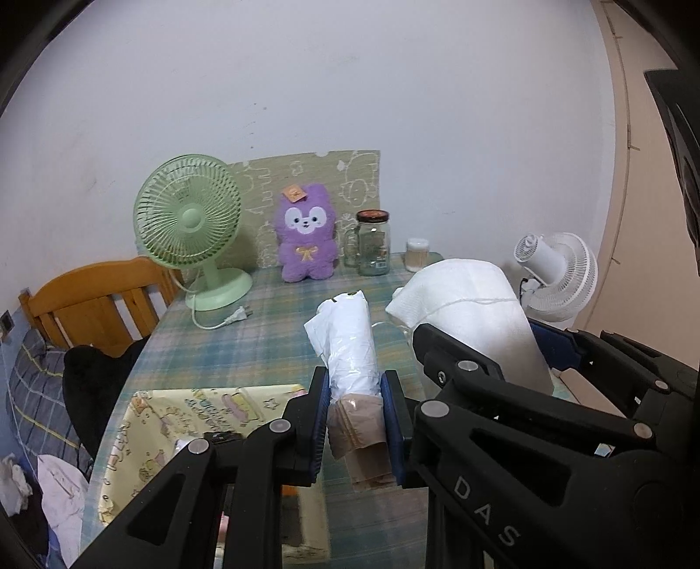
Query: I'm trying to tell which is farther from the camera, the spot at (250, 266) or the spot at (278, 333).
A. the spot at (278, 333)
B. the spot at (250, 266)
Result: B. the spot at (250, 266)
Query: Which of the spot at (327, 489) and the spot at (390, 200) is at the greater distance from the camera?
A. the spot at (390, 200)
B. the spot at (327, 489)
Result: A. the spot at (390, 200)
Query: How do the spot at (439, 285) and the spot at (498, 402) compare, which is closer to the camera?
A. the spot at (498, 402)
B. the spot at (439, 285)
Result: A. the spot at (498, 402)
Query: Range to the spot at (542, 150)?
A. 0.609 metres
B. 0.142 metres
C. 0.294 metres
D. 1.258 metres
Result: A. 0.609 metres
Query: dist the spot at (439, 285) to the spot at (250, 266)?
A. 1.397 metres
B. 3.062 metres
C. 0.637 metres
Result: C. 0.637 metres
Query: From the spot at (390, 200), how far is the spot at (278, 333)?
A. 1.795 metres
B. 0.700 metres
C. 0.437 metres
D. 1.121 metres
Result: C. 0.437 metres
